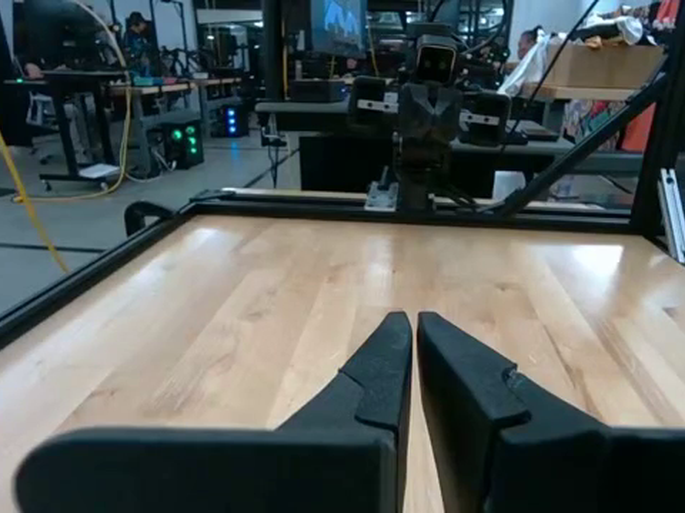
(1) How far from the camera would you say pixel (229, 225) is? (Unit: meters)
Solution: 0.75 m
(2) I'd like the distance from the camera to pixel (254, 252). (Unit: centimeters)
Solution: 64 cm
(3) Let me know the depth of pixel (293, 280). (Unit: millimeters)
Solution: 557 mm
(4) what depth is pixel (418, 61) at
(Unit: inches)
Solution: 22 in
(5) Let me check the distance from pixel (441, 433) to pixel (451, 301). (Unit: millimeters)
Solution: 429 mm
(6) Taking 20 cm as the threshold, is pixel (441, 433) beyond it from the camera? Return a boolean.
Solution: false
